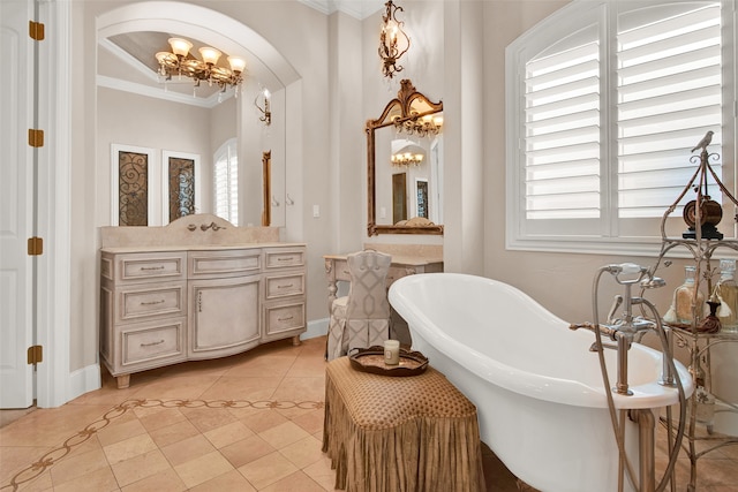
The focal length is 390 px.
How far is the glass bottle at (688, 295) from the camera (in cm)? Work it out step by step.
Endpoints: (685, 267), (694, 321)
Physical size ≈ 25.6 cm
Apparent size = √((694 − 685)² + (321 − 267)²) = 55 px
Depth = focal length × physical size ÷ apparent size = 390 × 25.6 ÷ 55 = 181.5 cm
